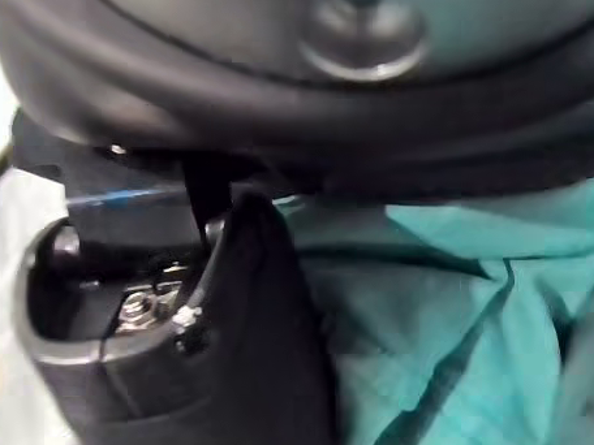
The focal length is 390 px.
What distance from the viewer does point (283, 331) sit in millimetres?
67

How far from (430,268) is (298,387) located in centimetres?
4.1

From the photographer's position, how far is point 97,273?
6.7cm

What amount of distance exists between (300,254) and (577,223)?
0.061m

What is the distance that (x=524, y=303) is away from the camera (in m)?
0.082

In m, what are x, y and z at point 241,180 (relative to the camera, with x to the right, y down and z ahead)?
(-0.010, -0.007, 0.072)

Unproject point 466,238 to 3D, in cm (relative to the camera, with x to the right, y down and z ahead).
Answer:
(3.5, 0.3, 7.8)

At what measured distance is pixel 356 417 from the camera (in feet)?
0.265

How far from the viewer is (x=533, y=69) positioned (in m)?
0.047

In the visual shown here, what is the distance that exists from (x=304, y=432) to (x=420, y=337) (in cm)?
3.2

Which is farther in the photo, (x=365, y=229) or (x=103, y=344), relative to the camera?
(x=365, y=229)

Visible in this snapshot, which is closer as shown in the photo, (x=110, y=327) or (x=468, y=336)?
(x=110, y=327)

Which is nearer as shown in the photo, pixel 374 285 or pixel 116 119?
pixel 116 119

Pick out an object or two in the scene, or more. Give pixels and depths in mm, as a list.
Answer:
- teal garment (468,381): 81 mm

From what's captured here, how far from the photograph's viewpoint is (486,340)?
0.083 meters

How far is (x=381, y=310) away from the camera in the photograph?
87mm

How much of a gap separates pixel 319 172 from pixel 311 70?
0.063ft

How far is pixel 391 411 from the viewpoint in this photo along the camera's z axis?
0.259 ft
